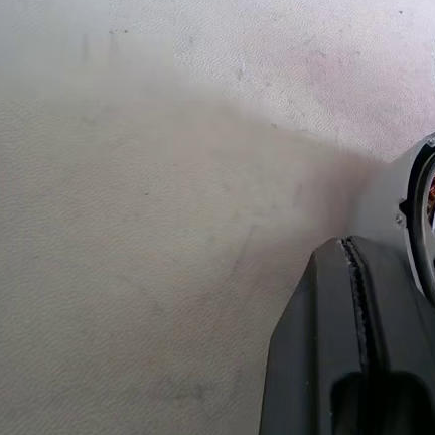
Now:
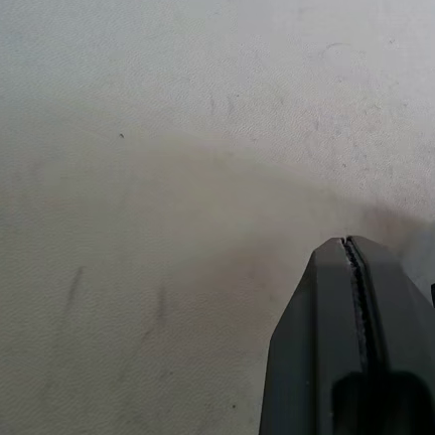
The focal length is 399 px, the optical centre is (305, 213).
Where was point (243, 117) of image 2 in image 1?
[184, 74]
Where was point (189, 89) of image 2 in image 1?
[118, 41]
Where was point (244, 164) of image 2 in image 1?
[186, 128]
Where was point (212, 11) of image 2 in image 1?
out of view
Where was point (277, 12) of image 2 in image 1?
out of view
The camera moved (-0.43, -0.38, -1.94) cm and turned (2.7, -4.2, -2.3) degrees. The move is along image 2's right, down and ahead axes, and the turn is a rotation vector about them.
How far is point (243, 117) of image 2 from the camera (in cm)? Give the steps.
Same point in image 1: (184, 74)
Lens distortion: small
Corrected for the turn = (184, 74) rotated by (-2.7, 4.2, 2.3) degrees = (222, 93)
Disparity in y = 93 - 117 = -24 px
Pixels from centre = 93 - 213 = -120 px
Depth = (focal length · move down - pixels from centre · move ahead) / disparity = (399 · (-0.38) - (-120) · (-1.94)) / (-24) = (-151.62 - 232.8) / (-24) = -384.42 / (-24) = 16.0 cm
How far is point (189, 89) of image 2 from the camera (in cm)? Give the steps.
Same point in image 1: (118, 41)
Lens distortion: too large to triangulate
Depth ≈ 15.2 cm
